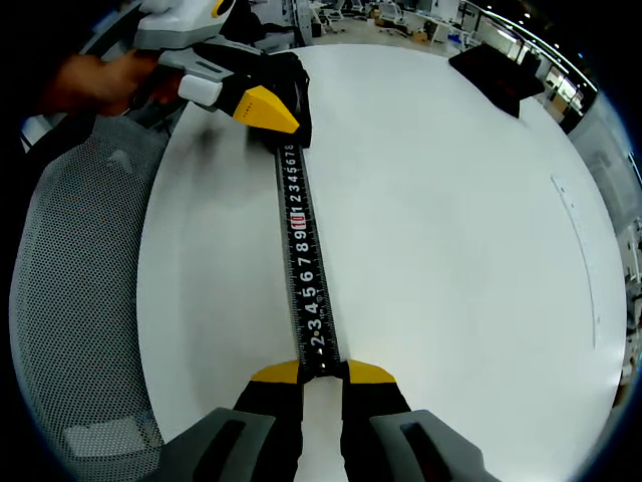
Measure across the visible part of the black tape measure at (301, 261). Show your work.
Actual size ≈ 2.2 cm
Edge pixels: (285, 264), (321, 259)
Apparent size = sqrt((321 - 285)^2 + (264 - 259)^2) = 36 px
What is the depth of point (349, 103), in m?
0.208
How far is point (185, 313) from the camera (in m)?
0.141
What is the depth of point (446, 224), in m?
0.151
